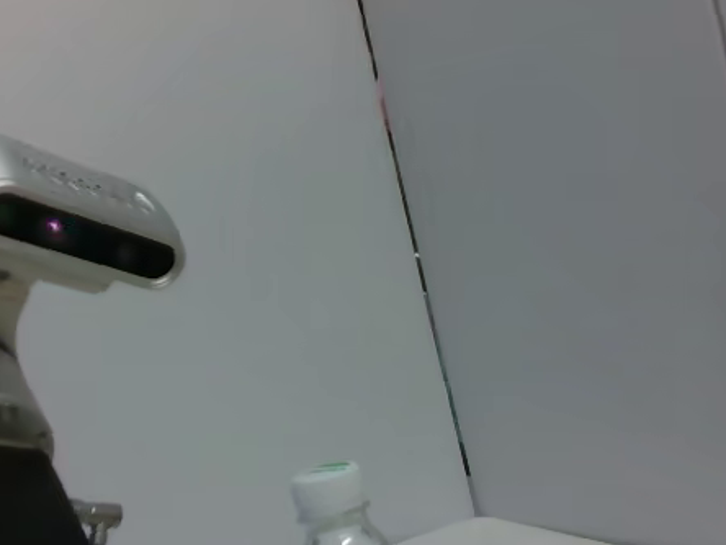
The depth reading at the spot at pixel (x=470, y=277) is 0.925 m.
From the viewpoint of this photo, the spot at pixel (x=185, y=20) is 0.929 m away.
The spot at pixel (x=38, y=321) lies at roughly 0.852 m from the camera.
